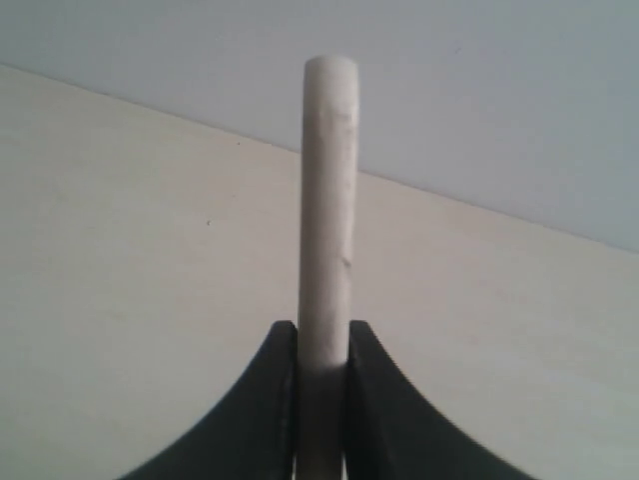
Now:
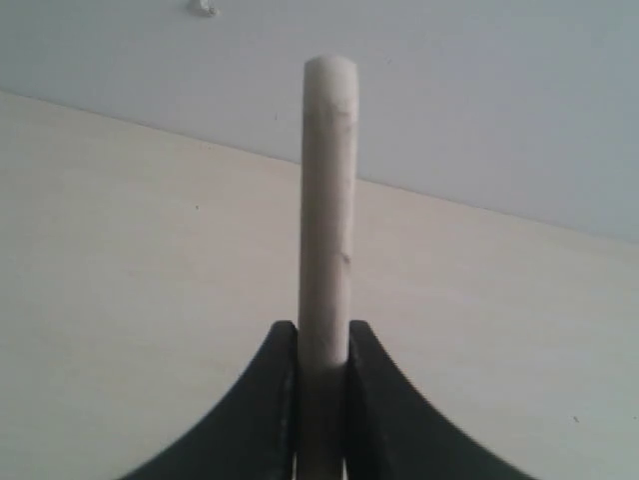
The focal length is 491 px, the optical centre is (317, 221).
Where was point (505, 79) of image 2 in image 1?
[610, 79]
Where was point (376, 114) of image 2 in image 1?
[436, 115]
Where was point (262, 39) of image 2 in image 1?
[299, 20]
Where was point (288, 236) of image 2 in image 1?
hidden
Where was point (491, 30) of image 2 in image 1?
[598, 15]
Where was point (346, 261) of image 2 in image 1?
moved
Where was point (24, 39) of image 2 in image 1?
[36, 15]
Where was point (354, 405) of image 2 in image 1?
on the gripper
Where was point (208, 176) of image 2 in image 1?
[229, 182]
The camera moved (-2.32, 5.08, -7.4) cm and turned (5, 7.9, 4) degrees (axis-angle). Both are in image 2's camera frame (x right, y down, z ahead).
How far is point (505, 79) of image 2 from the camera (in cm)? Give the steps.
Same point in image 1: (610, 79)
Lens distortion: small
Without the rotation = (610, 79) rotated by (-5, -7.9, -4) degrees = (512, 116)
Shift in y = 116 - 79 = 37 px
Pixels from centre = 116 - 221 = -105 px
Depth = (focal length * move down - pixels from centre * move ahead) / shift = (491 * 5.08 - (-105) * (-7.4)) / 37 = (2494.28 - 777) / 37 = 1717.28 / 37 = 46.4 cm
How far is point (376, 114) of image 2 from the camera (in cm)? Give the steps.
Same point in image 1: (436, 115)
Lens distortion: small
Without the rotation = (436, 115) rotated by (-5, -7.9, -4) degrees = (359, 156)
Shift in y = 156 - 114 = 42 px
Pixels from centre = 156 - 221 = -65 px
Depth = (focal length * move down - pixels from centre * move ahead) / shift = (491 * 5.08 - (-65) * (-7.4)) / 42 = (2494.28 - 481) / 42 = 2013.28 / 42 = 47.9 cm
